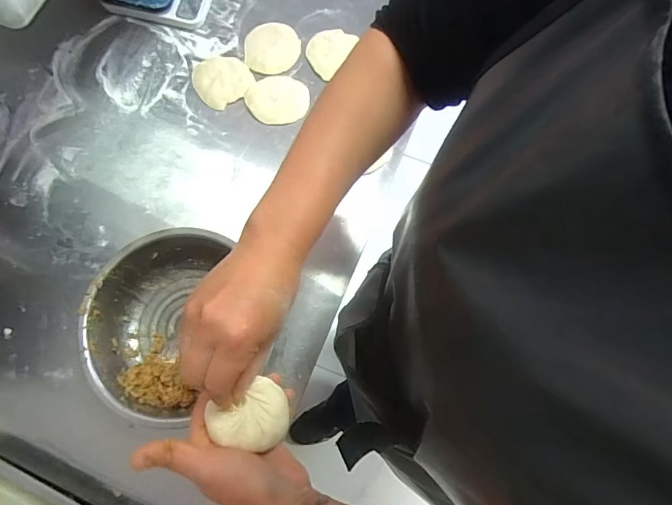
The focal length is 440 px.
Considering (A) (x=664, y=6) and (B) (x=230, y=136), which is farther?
(B) (x=230, y=136)

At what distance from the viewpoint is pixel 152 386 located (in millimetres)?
549

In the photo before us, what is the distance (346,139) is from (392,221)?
82.2 centimetres

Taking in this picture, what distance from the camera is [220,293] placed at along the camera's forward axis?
12.04 inches

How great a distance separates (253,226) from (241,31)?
1.773 feet

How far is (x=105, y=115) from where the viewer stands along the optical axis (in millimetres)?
672

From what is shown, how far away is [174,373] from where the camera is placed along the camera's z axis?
560mm

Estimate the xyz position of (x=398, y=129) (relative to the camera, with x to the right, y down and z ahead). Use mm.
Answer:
(54, -109, 394)

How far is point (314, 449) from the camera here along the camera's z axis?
4.143ft

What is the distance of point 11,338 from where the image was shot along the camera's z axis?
1.868ft

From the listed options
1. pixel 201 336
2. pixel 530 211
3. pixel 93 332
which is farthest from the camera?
pixel 93 332

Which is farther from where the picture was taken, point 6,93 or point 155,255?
point 6,93

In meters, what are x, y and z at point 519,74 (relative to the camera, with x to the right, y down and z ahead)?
(0.098, -0.096, 0.243)

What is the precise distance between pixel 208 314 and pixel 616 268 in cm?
22.9

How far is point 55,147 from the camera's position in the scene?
25.70 inches

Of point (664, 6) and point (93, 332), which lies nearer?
point (664, 6)

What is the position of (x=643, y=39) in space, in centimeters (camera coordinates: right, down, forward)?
(12.3, -8.6, 18.7)

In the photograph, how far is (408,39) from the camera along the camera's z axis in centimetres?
37.4

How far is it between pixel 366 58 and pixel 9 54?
652 mm

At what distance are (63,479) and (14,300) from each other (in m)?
0.25

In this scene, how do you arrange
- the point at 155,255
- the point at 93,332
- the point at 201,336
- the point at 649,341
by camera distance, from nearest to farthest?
1. the point at 649,341
2. the point at 201,336
3. the point at 93,332
4. the point at 155,255

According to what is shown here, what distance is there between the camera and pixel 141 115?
2.243ft
